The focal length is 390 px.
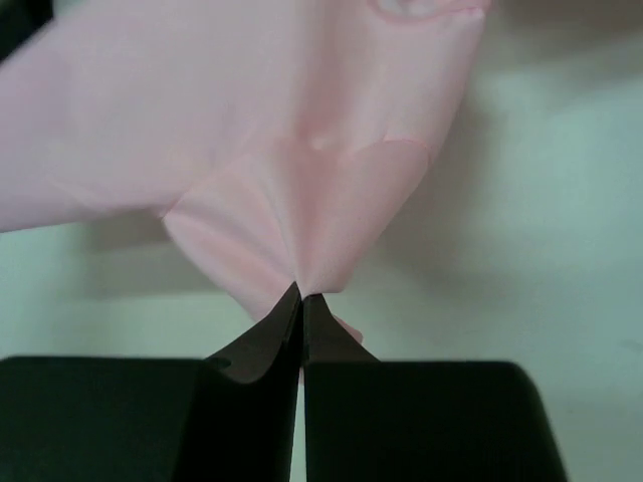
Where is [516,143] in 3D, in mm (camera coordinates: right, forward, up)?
(152, 305, 81)

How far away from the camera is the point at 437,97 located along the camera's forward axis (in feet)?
0.752

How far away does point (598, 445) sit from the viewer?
0.292 m

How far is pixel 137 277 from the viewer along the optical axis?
46.3 cm

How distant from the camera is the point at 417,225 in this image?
13.26 inches

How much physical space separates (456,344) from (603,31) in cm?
25.6

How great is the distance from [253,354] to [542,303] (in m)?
0.290

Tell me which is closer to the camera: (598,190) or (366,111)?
(366,111)

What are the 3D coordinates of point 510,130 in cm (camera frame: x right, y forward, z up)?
(14.8, 30.6, 9.2)

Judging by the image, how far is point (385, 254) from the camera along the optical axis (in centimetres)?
35.0

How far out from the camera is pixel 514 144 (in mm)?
305

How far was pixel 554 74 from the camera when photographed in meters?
0.291

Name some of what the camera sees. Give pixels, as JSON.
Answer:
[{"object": "cloth", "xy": [272, 141]}]

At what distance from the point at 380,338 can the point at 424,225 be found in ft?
0.357

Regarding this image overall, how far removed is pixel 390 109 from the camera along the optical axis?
23.4cm

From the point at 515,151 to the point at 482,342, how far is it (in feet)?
0.510

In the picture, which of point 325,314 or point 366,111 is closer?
point 325,314

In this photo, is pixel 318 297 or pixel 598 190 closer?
pixel 318 297
